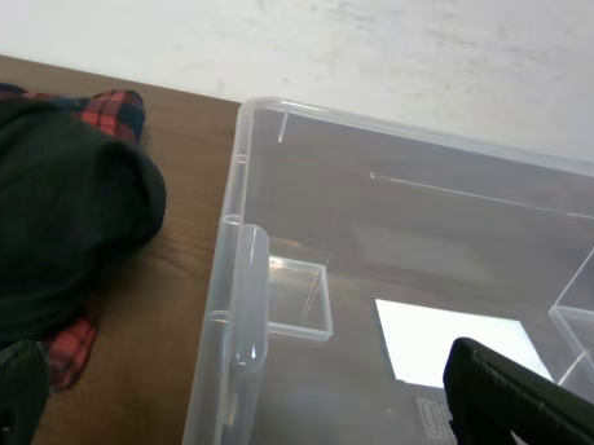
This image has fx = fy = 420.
[request] Sweeping your eyes across from the left edge, would the plaid shirt at pixel (110, 110) be seen after or before the midpoint? Answer in JSON.
[reply] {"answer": "before"}
[request] In a top-bottom mirrored copy of this photo, which side shows the plaid shirt at pixel (110, 110), right or left? Answer in JSON.
[reply] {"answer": "left"}
